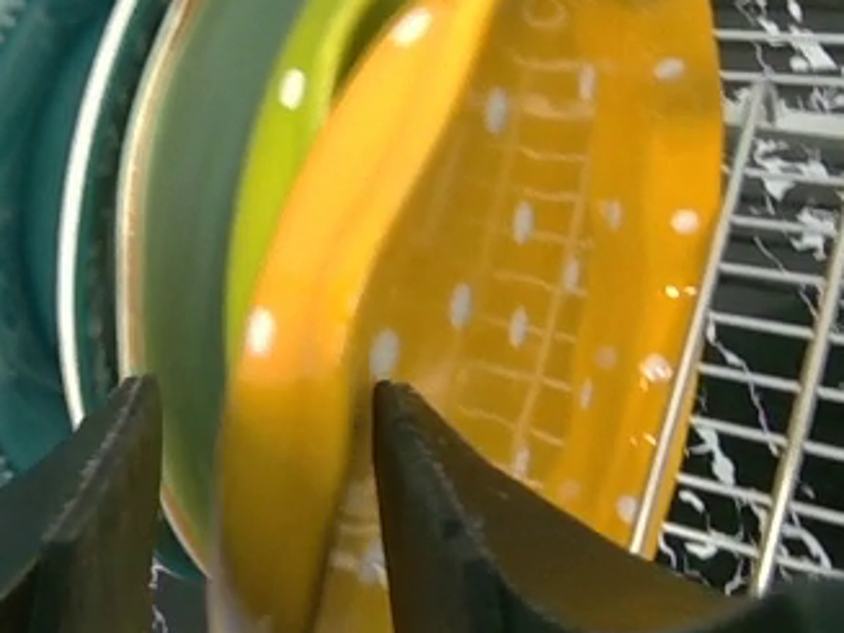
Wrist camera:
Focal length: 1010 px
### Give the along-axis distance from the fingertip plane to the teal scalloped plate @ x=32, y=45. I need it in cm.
Roughly 9.2 cm.

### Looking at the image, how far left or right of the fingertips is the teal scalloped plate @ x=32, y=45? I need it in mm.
Approximately 53 mm left.

